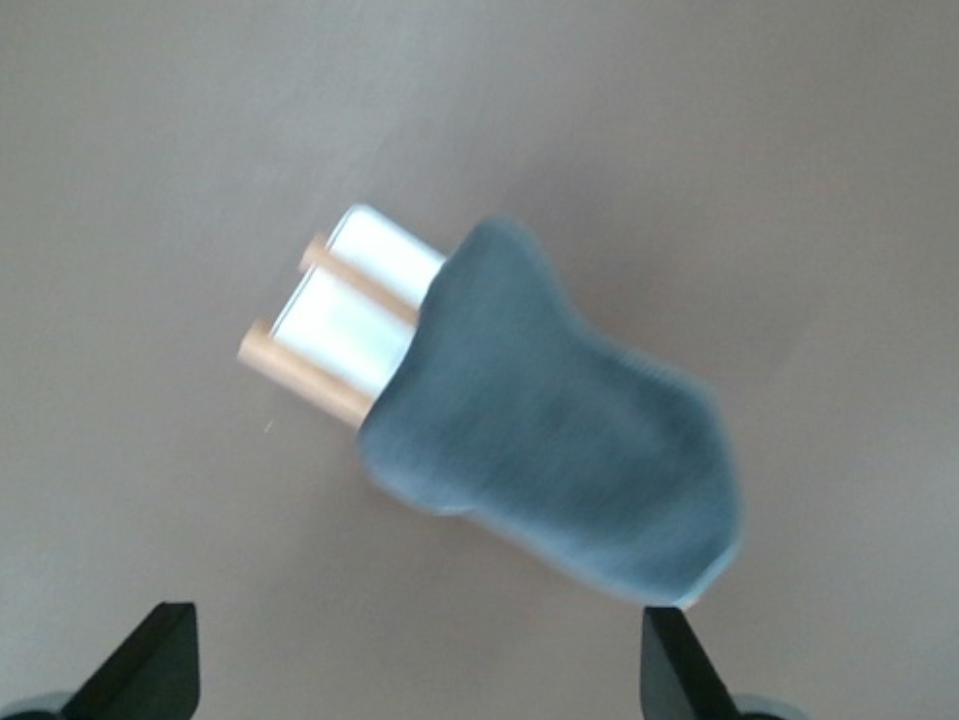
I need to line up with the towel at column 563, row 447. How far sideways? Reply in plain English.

Maybe 5.1 cm to the right.

